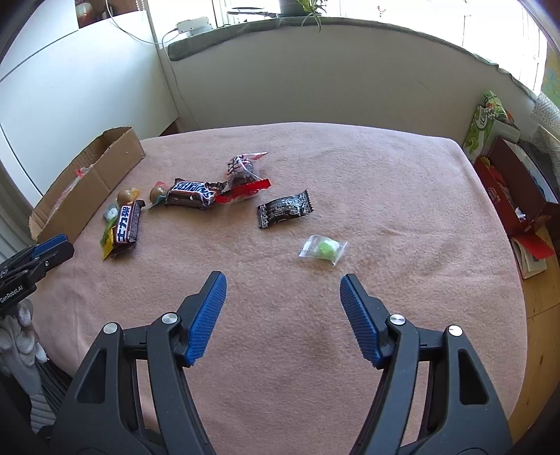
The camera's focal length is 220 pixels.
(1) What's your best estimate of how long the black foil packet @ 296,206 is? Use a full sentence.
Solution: In the real world, the longest dimension of the black foil packet @ 296,206 is about 5.2 cm.
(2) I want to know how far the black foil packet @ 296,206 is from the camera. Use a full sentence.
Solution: In this image, the depth of the black foil packet @ 296,206 is roughly 19.9 cm.
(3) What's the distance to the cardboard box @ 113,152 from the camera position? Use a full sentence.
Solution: Measured from the camera, the cardboard box @ 113,152 is 25.6 cm away.
